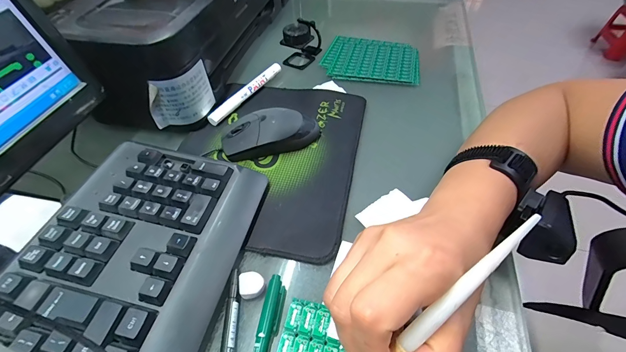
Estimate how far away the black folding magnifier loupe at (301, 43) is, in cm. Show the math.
Endpoints: (300, 18), (300, 70)
Physical size ≈ 8.1 cm
Apparent size = 70 - 18 = 52 px
Focal length ≈ 300 px
Depth = focal length · physical size / apparent size = 300 · 8.1 / 52 = 46.7 cm
